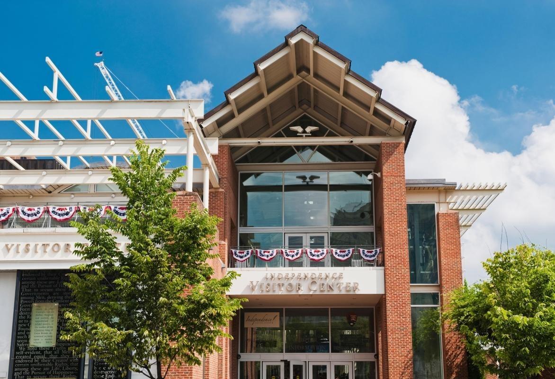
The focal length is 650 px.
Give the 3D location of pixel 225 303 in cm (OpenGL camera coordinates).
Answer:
(-112, -248, -1408)

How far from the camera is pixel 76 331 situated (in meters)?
13.5

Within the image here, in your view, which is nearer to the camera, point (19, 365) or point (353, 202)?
point (19, 365)

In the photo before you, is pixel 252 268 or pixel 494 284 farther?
pixel 252 268

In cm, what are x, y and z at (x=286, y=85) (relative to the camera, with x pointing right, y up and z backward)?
(34, 388, -2414)

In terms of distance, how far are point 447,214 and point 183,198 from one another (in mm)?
11763

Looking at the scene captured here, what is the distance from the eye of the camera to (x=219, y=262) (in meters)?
21.9

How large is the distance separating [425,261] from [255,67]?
9.92 metres

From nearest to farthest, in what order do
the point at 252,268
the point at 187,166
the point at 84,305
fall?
1. the point at 84,305
2. the point at 187,166
3. the point at 252,268

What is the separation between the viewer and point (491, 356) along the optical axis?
61.3ft

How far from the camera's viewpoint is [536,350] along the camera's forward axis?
1755 centimetres

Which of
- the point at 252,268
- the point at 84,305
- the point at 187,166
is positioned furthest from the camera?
the point at 252,268

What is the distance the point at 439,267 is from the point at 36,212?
14725 millimetres

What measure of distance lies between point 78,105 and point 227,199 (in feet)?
21.8

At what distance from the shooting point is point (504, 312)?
677 inches

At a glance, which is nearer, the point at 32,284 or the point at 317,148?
the point at 32,284

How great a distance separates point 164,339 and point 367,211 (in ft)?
45.7

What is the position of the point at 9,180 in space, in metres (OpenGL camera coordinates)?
(-9.08, 0.31, -22.02)

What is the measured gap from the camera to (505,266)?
61.8ft

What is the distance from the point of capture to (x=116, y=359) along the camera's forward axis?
13.6m

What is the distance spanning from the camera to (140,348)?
536 inches

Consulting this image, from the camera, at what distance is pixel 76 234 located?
18.3m

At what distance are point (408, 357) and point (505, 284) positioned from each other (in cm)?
496
